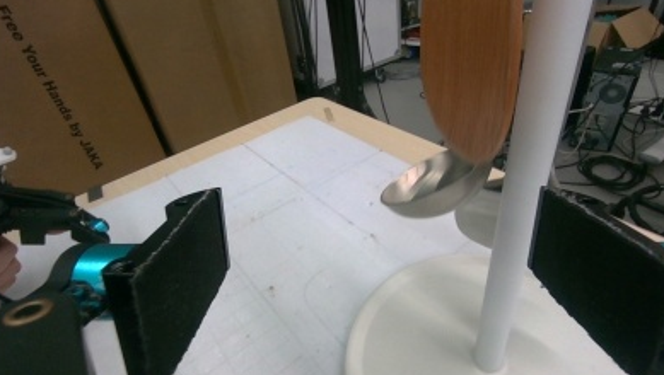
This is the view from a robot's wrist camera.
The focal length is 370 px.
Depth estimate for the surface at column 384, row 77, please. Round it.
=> 265 cm.
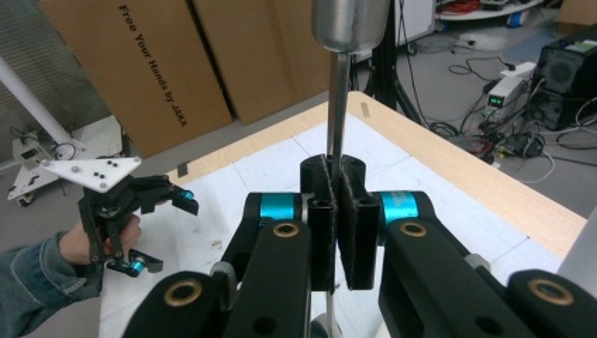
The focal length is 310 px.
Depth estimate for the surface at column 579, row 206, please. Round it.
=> 110 cm.
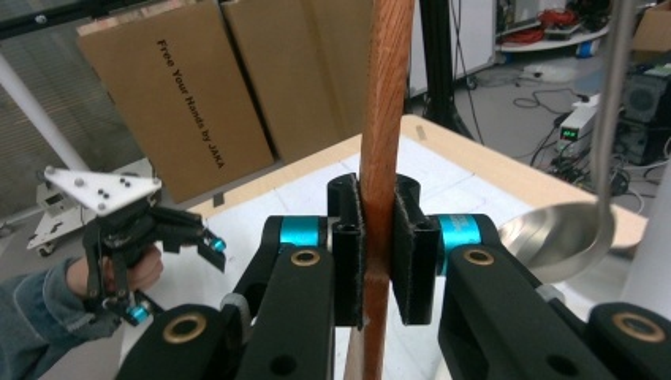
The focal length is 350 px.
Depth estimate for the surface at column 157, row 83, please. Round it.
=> 169 cm.
